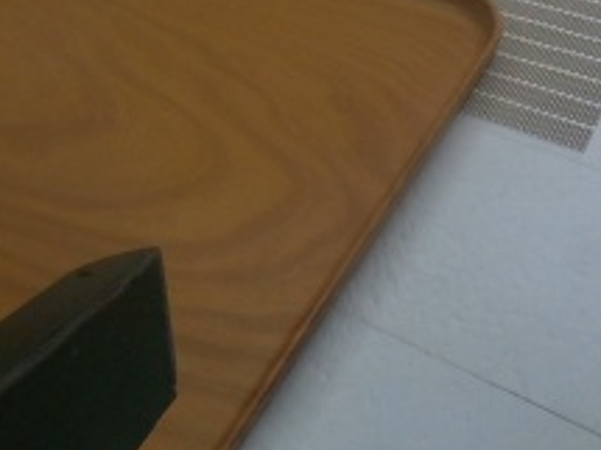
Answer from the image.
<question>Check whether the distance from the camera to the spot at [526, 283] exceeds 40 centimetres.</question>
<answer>no</answer>
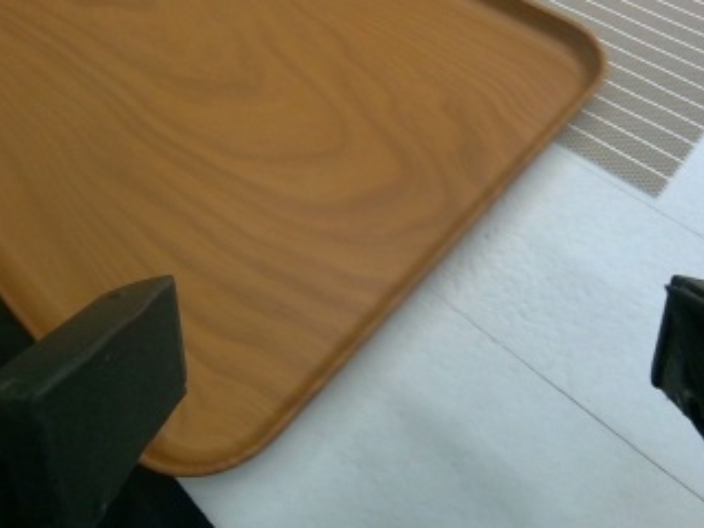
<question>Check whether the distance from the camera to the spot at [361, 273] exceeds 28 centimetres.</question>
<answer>no</answer>
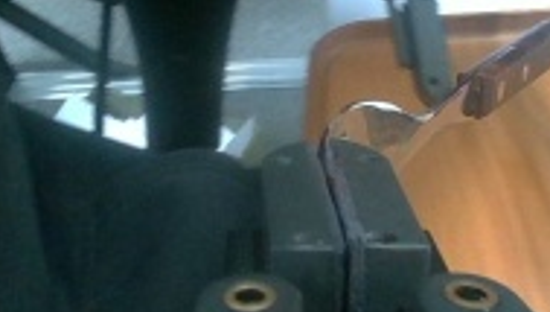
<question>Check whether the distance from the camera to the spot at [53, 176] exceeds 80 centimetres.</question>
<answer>no</answer>
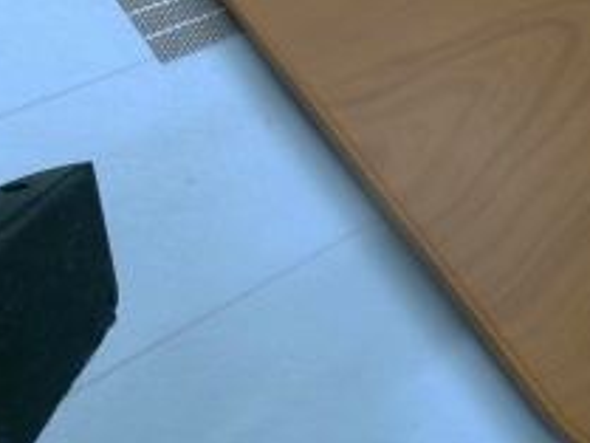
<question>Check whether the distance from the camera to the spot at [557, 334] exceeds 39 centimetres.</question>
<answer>no</answer>
